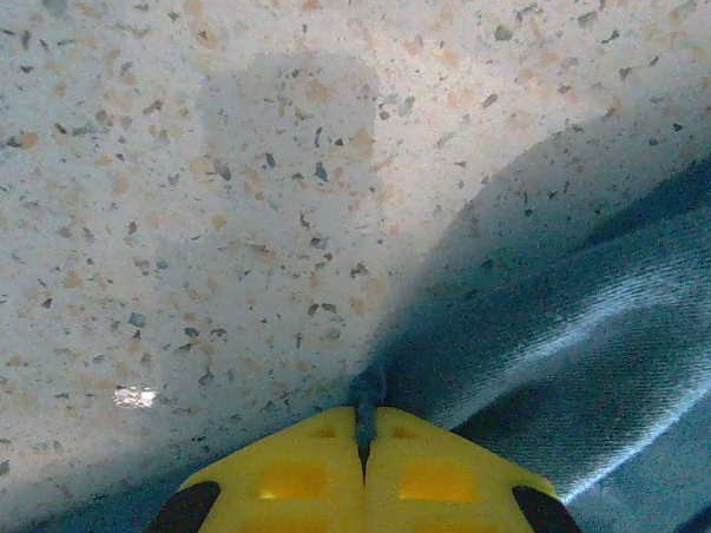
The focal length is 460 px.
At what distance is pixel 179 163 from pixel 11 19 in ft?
0.10

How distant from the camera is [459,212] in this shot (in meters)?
0.09

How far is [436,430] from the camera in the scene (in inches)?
3.12

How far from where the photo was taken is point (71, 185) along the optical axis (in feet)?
0.25

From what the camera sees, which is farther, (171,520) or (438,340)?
(438,340)

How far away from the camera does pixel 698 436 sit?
109mm

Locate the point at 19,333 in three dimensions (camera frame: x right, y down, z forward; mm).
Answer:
(-61, 12, 83)

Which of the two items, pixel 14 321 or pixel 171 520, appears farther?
pixel 14 321

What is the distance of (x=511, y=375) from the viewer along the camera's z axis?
88 millimetres

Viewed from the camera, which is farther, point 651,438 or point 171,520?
point 651,438

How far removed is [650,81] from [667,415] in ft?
0.20

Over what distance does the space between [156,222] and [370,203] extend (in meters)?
0.04

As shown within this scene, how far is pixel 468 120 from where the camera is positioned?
0.273 feet

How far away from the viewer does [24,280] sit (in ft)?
0.26

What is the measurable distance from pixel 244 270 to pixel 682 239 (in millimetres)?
80

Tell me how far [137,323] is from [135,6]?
0.176 feet

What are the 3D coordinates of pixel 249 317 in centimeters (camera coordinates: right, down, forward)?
(-2.0, 1.0, 8.8)

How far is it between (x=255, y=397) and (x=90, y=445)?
3.4 centimetres

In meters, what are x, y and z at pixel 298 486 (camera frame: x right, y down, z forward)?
(-0.009, 0.034, 0.071)

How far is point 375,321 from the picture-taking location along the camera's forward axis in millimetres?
91

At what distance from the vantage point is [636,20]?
0.269 ft
